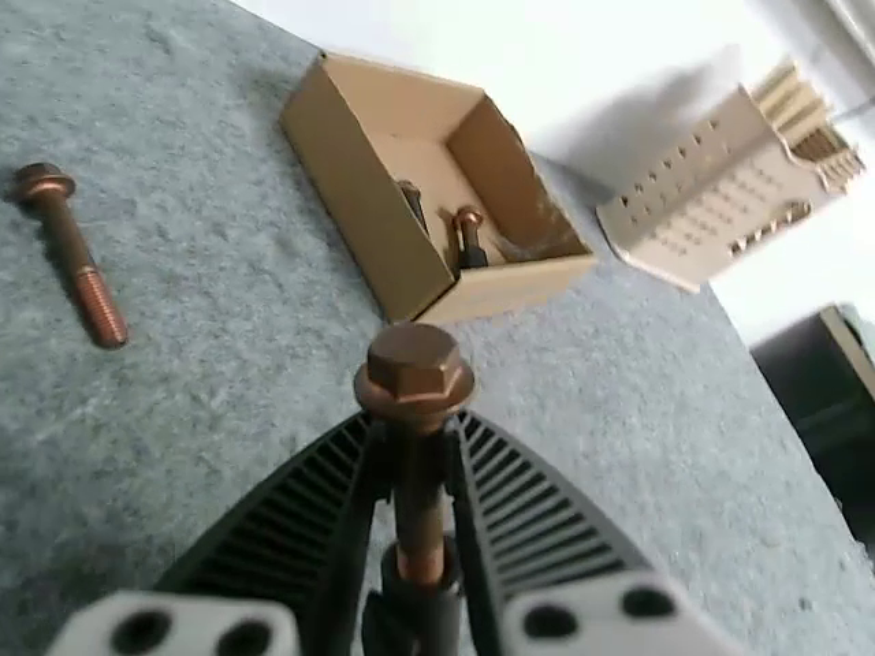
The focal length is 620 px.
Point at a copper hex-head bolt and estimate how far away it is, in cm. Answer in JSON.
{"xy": [44, 187], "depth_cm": 23.3}
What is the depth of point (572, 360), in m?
0.421
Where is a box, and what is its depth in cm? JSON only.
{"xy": [347, 126], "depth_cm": 32.6}
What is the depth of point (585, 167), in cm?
63.9
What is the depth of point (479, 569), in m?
0.087
